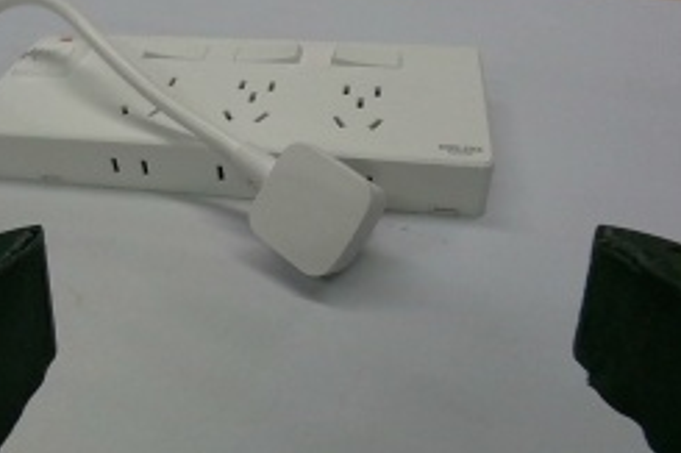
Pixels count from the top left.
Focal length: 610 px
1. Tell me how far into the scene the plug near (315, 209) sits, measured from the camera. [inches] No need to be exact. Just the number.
8
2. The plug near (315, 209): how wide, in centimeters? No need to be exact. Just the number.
4
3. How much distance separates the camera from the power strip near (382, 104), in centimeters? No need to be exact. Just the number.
24
